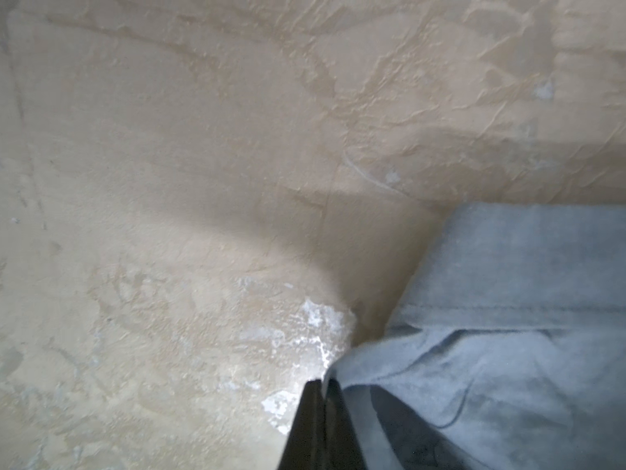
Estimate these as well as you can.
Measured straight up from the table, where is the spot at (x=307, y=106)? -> roughly 0.0 cm
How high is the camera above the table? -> roughly 12.4 cm
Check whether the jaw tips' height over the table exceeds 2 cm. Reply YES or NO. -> YES
